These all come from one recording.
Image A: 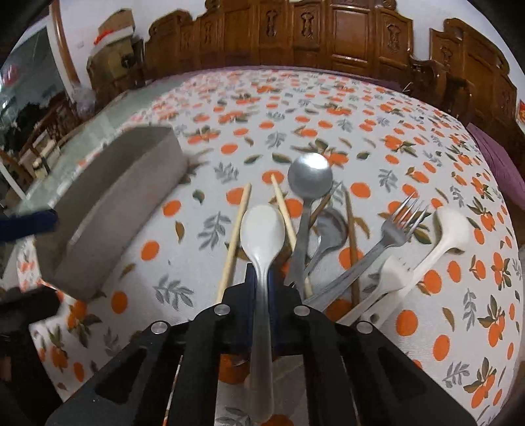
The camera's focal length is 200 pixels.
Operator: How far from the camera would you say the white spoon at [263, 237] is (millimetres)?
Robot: 128mm.
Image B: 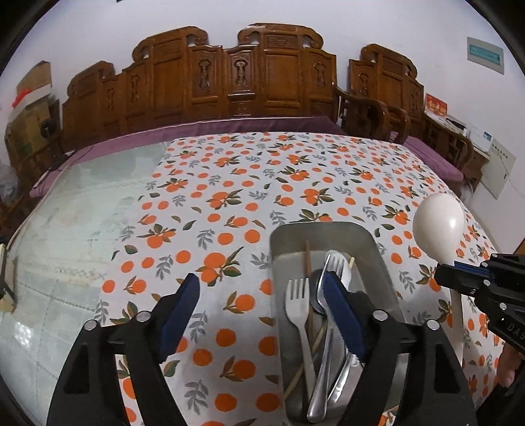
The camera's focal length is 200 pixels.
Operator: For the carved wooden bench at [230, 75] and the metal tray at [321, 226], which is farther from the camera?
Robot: The carved wooden bench.
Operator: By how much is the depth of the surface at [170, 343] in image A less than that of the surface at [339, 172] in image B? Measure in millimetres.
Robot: 357mm.
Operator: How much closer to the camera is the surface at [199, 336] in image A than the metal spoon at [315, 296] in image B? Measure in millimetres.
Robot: 138mm.
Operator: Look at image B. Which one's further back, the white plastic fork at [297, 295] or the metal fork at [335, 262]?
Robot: The metal fork.
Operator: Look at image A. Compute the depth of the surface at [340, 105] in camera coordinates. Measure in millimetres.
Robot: 293mm.
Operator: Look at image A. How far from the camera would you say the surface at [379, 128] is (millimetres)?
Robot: 245mm.
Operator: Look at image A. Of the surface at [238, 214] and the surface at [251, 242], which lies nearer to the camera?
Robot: The surface at [251, 242].
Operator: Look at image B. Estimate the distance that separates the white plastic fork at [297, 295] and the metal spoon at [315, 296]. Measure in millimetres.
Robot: 21mm.
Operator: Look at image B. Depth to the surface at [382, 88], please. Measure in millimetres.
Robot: 989mm.
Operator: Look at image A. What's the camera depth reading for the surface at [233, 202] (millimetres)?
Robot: 184mm.
